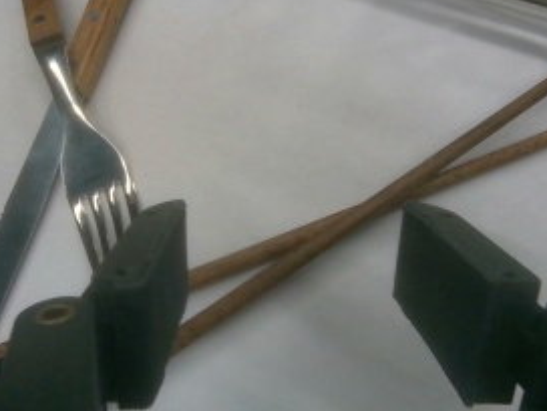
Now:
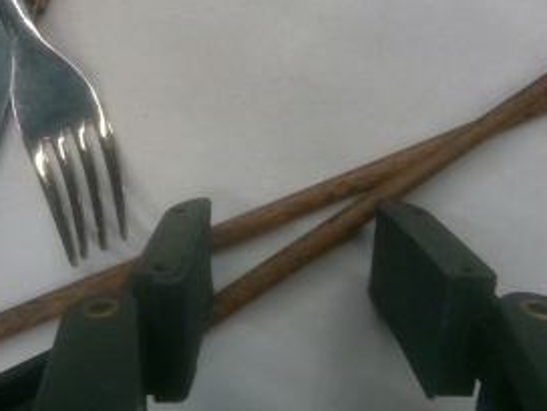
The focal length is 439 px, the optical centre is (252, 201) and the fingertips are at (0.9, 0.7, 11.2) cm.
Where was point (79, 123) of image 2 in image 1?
[110, 184]
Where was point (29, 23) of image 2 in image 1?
[77, 110]
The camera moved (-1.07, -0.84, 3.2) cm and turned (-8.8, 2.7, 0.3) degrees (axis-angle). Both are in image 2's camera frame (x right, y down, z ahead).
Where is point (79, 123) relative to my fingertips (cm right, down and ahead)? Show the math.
In image 1: (110, 184)
Lens distortion: small
Without the rotation = (110, 184) rotated by (8.8, -2.7, -0.3) degrees = (84, 115)
Parallax in y = 115 − 123 = -8 px, too small to triangulate
Depth by eye ≈ 12.3 cm
Right of the camera = (x − centre x) × depth / focal length = (79 − 252) × 12.3 / 439 = -4.8 cm
Down from the camera = (y − centre y) × depth / focal length = (123 − 201) × 12.3 / 439 = -2.2 cm
Offset = (right, down, depth) − fingertips = (-4.8, -2.2, 12.3) − (0.9, 0.7, 11.2) = (-5.7, -2.9, 1.1) cm
If I closed now, would that point be between the fingertips? no
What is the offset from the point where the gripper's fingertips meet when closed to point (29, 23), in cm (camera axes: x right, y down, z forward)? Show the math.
In image 1: (77, 110)
Lens distortion: small
Without the rotation = (77, 110) rotated by (8.8, -2.7, -0.3) degrees = (43, 35)
Parallax in x = 43 − 29 = 14 px
Pixels from centre = 43 − 252 = -209 px
Depth = (focal length × move right − pixels from centre × move ahead) / parallax = (439 × (-1.07) − (-209) × 3.2) / 14 = (-469.73 − (-668.8)) / 14 = 199.07 / 14 = 14.2 cm
Right of the camera = (x − centre x) × depth / focal length = (29 − 252) × 14.2 / 439 = -7.2 cm
Down from the camera = (y − centre y) × depth / focal length = (23 − 201) × 14.2 / 439 = -5.8 cm
Offset = (right, down, depth) − fingertips = (-7.2, -5.8, 14.2) − (0.9, 0.7, 11.2) = (-8.1, -6.5, 3.0) cm
If I closed now, would that point be between the fingertips? no
